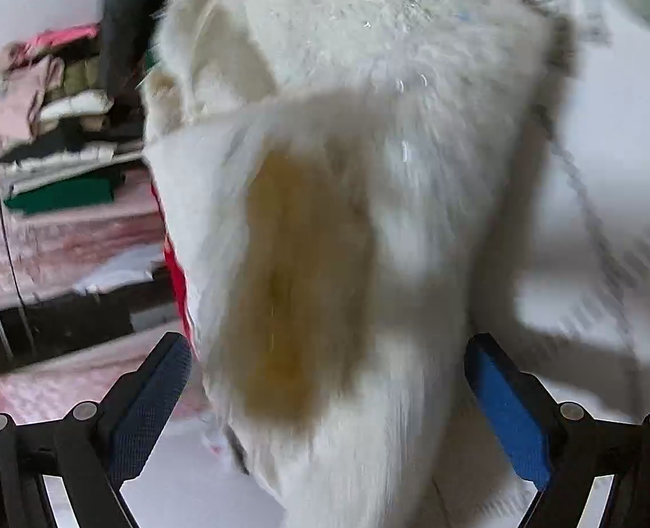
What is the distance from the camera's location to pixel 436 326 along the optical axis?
0.10 m

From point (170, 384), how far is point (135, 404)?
0.02 meters

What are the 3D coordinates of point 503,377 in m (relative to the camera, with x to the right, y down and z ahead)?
(0.045, 0.030, 0.079)

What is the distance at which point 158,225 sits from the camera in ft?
6.49

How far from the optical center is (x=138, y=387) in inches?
2.91

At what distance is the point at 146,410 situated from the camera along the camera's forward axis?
0.07 m

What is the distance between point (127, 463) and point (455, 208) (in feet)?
0.34

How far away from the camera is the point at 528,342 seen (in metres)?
0.10

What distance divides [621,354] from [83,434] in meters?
0.13

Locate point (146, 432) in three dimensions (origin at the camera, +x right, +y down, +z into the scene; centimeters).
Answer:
(-4.4, 4.2, 7.2)

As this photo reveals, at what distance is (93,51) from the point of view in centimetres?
124.9

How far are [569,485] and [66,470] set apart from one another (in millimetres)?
88

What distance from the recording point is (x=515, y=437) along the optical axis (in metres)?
0.07

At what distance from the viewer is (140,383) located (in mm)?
75

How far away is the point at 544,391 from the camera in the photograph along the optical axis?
7.0cm

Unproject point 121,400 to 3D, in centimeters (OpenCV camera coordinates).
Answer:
(-4.7, 3.2, 6.8)
